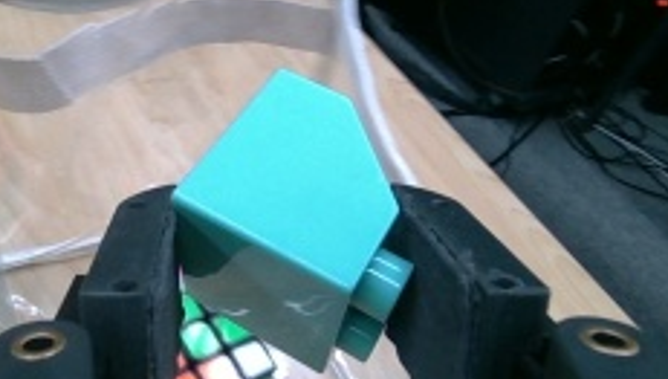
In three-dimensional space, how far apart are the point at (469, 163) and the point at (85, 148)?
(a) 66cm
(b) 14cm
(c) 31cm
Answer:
(c)
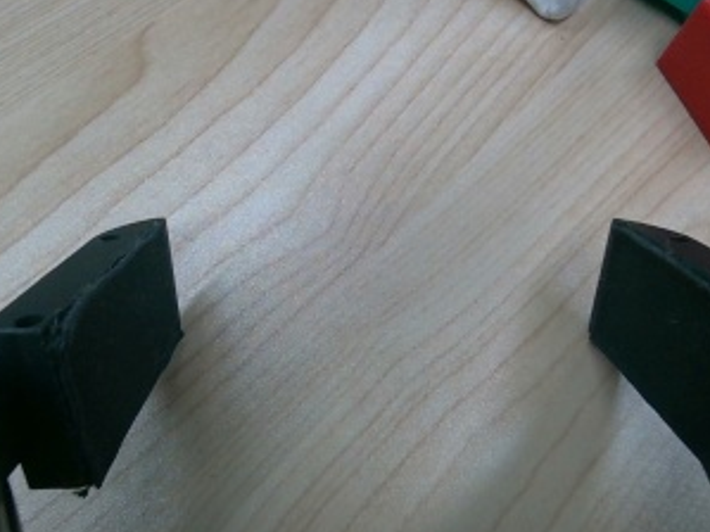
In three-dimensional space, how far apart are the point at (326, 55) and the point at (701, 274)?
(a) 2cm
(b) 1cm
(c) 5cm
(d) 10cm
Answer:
(d)
